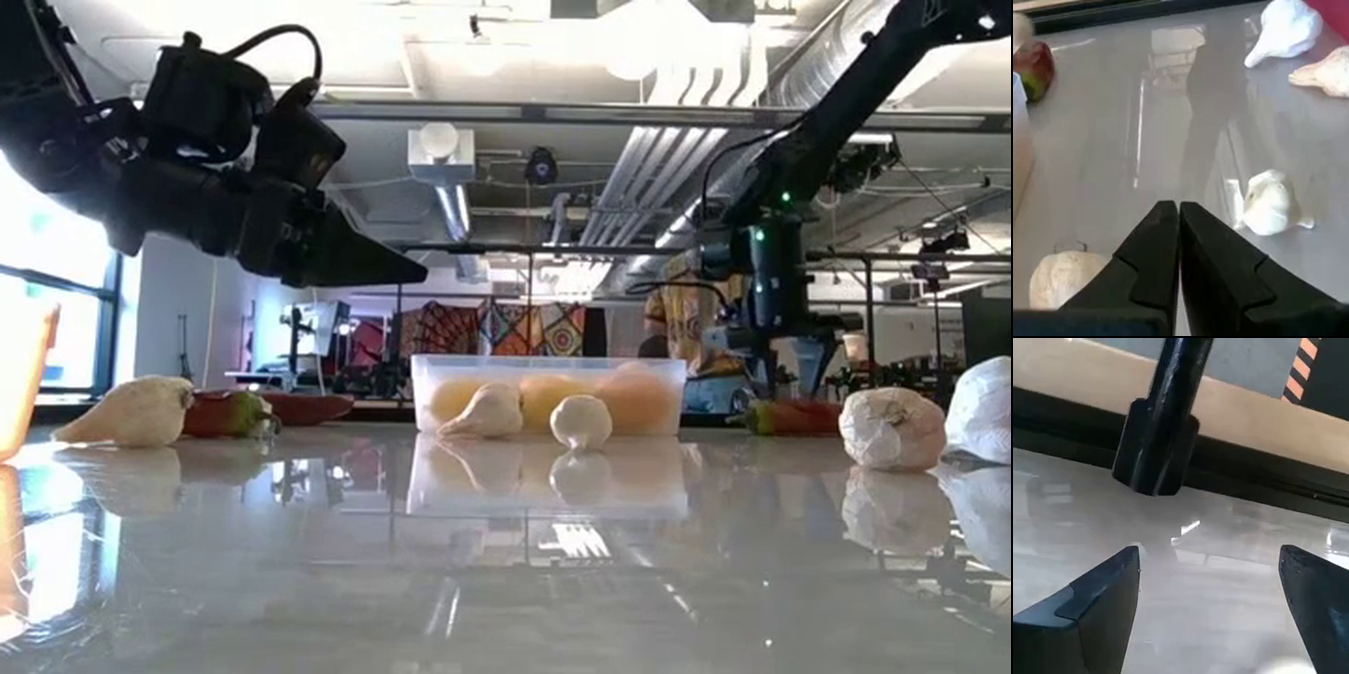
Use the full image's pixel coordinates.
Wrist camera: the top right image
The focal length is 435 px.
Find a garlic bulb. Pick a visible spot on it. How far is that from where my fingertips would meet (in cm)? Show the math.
Where the fingertips would meet: at (1182, 224), depth ≈ 11.0 cm
Garlic bulb: at (1066, 279), depth ≈ 19.8 cm
Forward = object depth − fingertip depth = 19.8 − 11.0 = 8.8 cm
Right of the fingertips ≈ -4.5 cm
Down from the fingertips ≈ 4.0 cm
Distance = √(forward² + right² + down²) = √(8.8² + (-4.5)² + 4.0²) = 10.7 cm
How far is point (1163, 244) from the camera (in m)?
0.079
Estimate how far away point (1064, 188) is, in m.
0.312
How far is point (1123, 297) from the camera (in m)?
0.060
